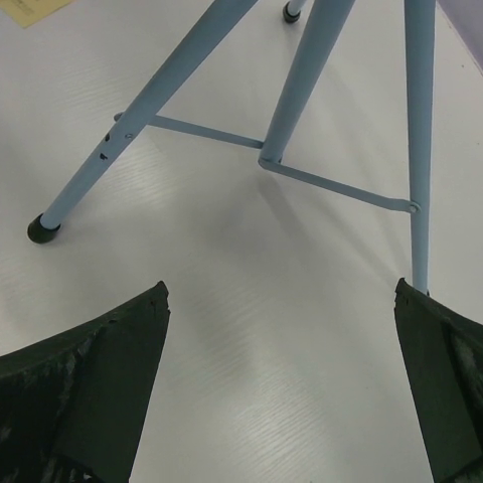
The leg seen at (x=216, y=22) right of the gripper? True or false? false
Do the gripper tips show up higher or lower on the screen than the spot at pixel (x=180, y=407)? higher
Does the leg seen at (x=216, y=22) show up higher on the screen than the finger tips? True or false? true
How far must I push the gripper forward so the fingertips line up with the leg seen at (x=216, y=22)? 11 centimeters
